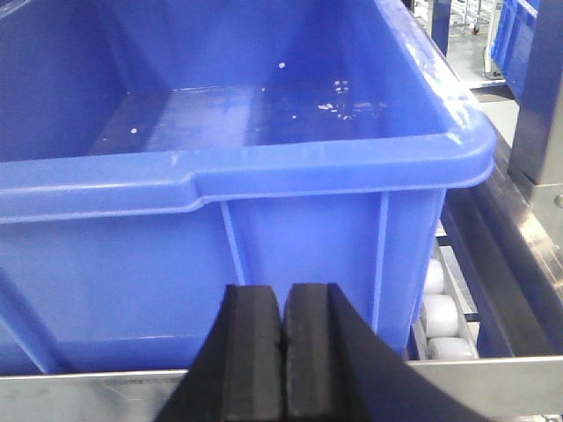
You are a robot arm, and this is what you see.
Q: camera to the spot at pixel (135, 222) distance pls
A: Around 19.1 centimetres.
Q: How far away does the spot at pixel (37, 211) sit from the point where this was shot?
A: Around 17.0 centimetres.
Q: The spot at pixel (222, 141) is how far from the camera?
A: Around 50.5 centimetres.
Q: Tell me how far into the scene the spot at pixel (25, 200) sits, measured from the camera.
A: Around 16.9 centimetres.
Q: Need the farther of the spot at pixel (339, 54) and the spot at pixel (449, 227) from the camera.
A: The spot at pixel (339, 54).
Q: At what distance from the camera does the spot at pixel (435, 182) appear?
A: Around 16.5 centimetres.
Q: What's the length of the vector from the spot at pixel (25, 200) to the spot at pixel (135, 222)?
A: Around 4.3 centimetres.
